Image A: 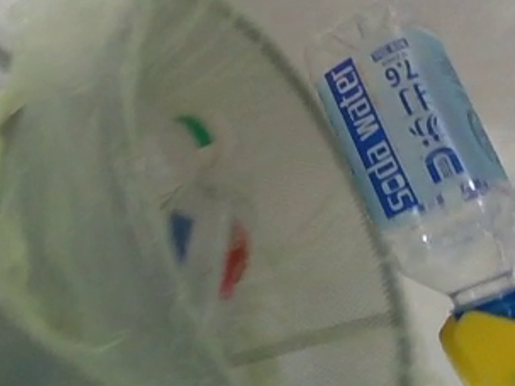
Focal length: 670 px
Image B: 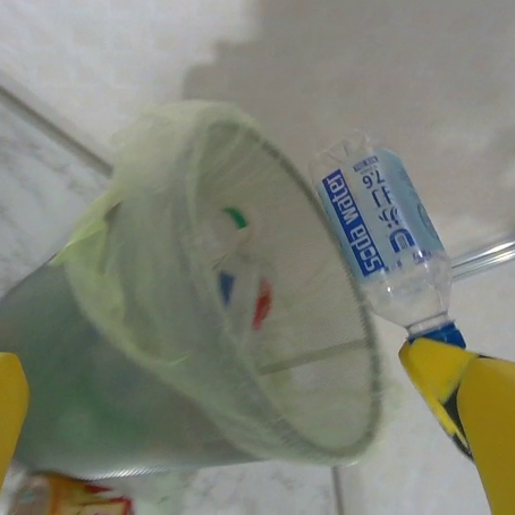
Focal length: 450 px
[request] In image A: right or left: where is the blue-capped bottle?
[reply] Right.
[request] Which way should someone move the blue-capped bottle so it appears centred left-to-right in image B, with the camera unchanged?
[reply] Left.
